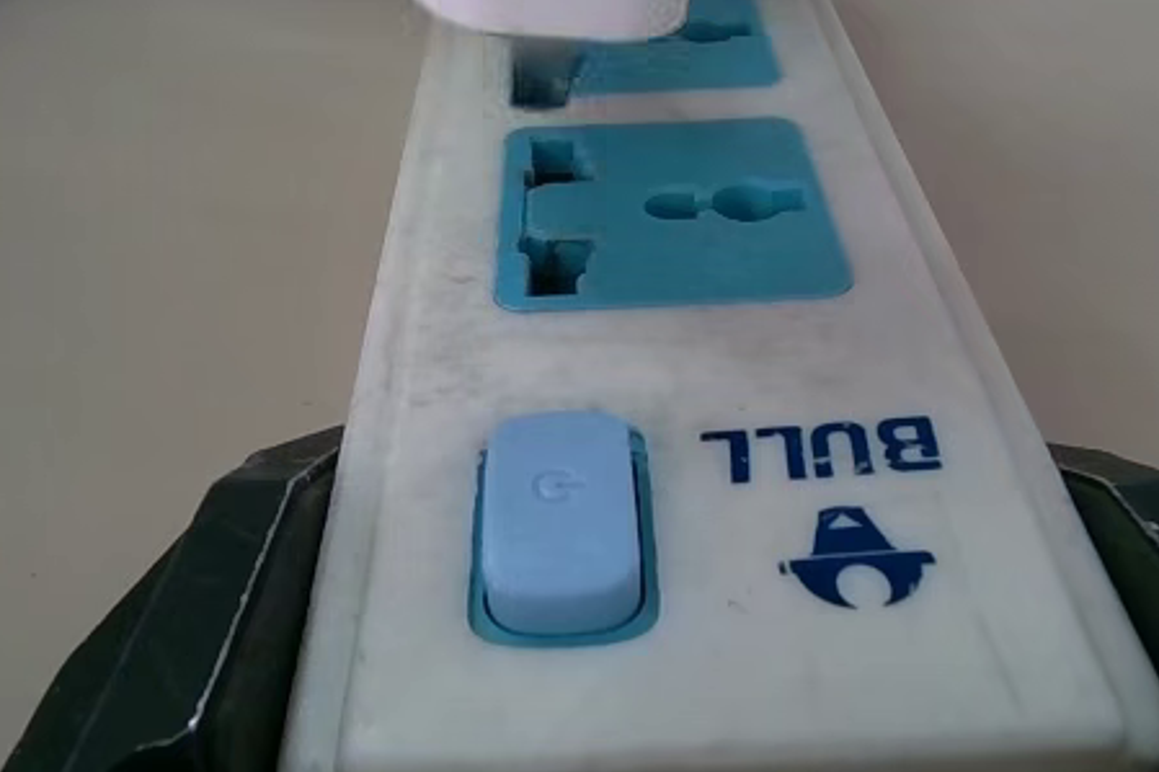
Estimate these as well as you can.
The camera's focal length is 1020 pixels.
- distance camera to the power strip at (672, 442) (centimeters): 7.7
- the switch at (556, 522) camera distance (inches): 2.7
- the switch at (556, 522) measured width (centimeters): 1.1
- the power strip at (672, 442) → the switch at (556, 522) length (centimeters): 1.3
